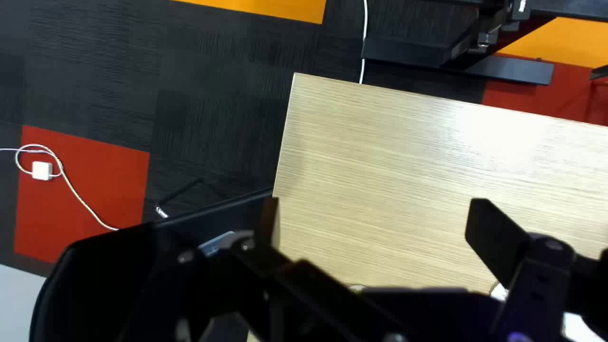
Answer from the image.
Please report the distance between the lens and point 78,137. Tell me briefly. Roughly 1.47 meters.
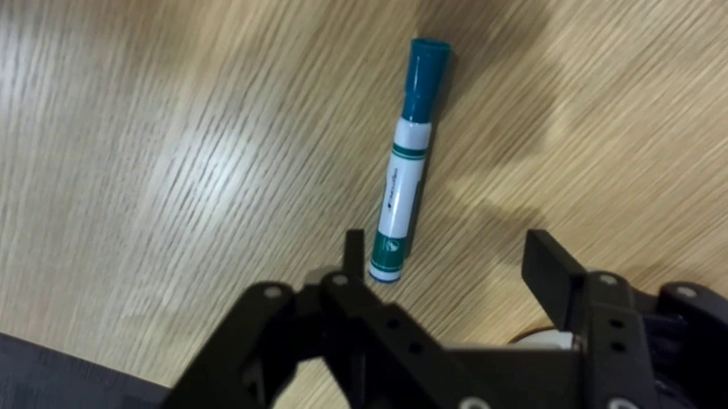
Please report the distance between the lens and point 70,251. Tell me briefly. Roughly 0.25 meters.
